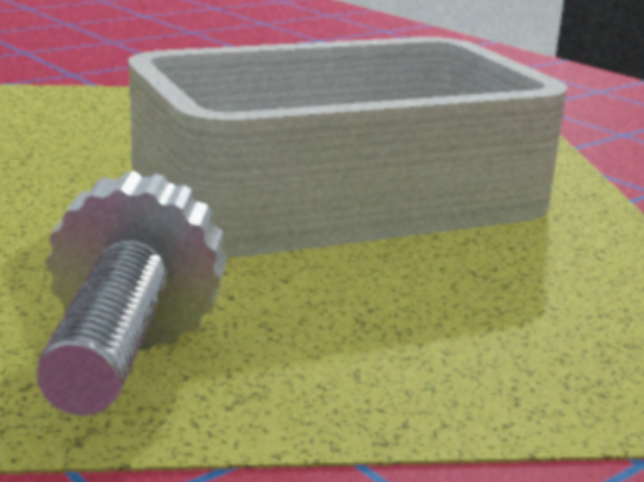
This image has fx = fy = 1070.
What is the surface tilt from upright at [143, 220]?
0°.
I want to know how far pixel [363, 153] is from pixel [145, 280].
117 mm.
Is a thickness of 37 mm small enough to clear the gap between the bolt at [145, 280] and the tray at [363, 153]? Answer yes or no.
Yes.
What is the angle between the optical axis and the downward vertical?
67°.
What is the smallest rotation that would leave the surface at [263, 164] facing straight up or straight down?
90°.
